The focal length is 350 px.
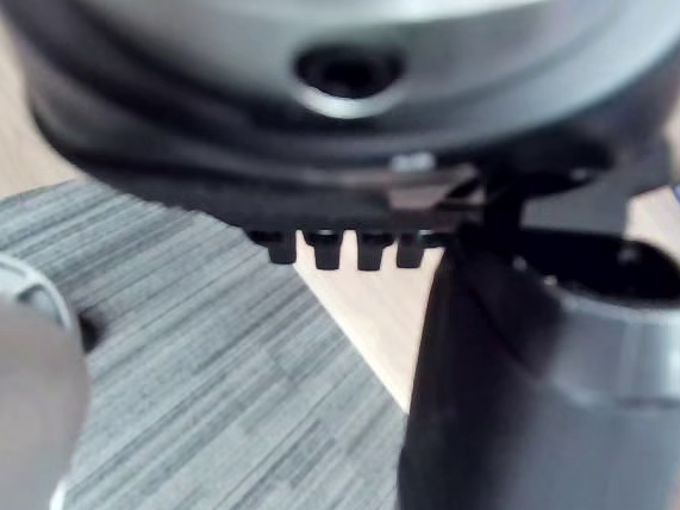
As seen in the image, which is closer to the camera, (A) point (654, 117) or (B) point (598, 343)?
(B) point (598, 343)

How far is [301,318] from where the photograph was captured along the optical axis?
609 millimetres

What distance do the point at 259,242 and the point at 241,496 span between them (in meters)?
0.529

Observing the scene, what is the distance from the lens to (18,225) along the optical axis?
526 millimetres

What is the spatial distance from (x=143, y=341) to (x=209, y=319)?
93 mm

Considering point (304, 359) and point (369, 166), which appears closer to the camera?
point (369, 166)

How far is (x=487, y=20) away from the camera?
3.8 cm

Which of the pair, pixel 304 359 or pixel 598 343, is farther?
pixel 304 359

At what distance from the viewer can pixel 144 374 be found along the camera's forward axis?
510 mm

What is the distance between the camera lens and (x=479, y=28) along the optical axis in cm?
3.9

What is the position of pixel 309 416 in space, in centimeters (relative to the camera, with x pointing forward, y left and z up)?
(55.8, 4.9, -26.2)

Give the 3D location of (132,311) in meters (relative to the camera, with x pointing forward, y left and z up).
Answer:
(0.533, 0.308, -0.086)

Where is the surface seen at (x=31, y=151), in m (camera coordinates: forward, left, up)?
(0.437, 0.367, 0.122)

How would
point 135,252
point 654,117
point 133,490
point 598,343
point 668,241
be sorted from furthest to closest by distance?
point 135,252 → point 133,490 → point 668,241 → point 654,117 → point 598,343

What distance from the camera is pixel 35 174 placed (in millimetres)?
476

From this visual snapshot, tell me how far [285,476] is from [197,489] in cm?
12.2

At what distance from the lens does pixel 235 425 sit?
52.2 centimetres

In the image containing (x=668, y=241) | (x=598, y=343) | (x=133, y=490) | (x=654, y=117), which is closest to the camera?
(x=598, y=343)

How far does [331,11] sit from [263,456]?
59.5cm

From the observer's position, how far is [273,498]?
0.506 metres

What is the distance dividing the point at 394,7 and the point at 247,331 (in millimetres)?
579

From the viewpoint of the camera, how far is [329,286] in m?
0.585

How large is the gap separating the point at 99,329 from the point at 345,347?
0.374m
